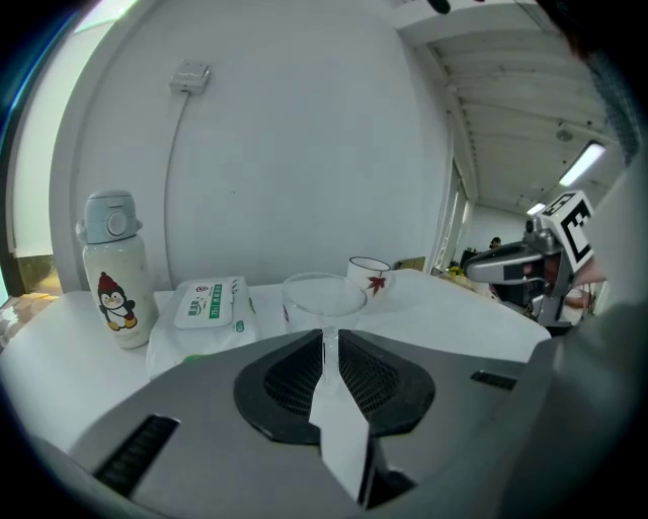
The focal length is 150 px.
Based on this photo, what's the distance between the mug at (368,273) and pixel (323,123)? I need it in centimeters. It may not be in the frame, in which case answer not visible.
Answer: 49.3 cm
